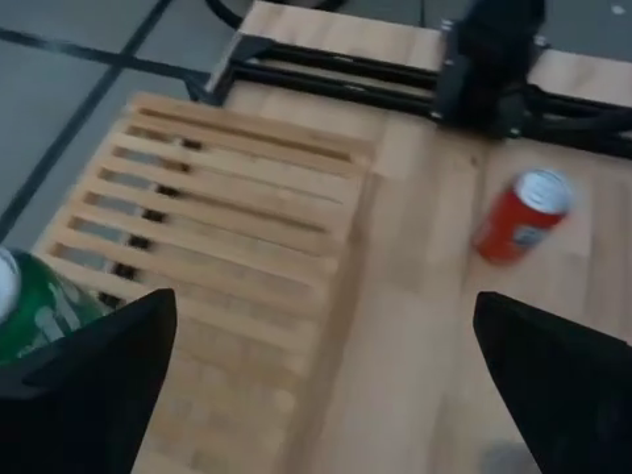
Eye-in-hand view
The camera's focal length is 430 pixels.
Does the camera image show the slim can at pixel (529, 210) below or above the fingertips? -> The slim can at pixel (529, 210) appears above the fingertips in the camera image.
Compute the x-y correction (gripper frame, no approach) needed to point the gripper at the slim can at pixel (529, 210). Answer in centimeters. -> Go 21.4 cm to the right and 5.6 cm down.
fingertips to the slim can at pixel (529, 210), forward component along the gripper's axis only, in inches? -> Around 11.9 in to go.
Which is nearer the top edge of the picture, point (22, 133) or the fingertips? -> Point (22, 133) is nearer the top of the picture than the fingertips.
